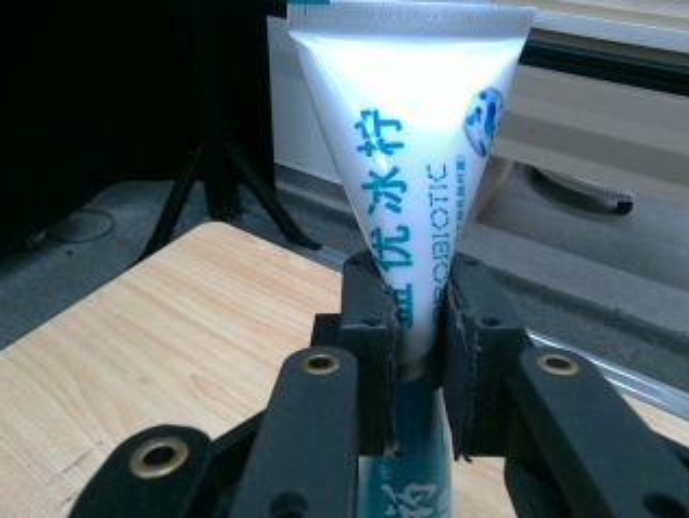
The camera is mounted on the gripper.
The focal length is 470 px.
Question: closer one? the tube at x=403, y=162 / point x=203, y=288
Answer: tube at x=403, y=162

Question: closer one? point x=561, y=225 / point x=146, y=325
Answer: point x=146, y=325

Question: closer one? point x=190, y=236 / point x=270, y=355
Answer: point x=270, y=355

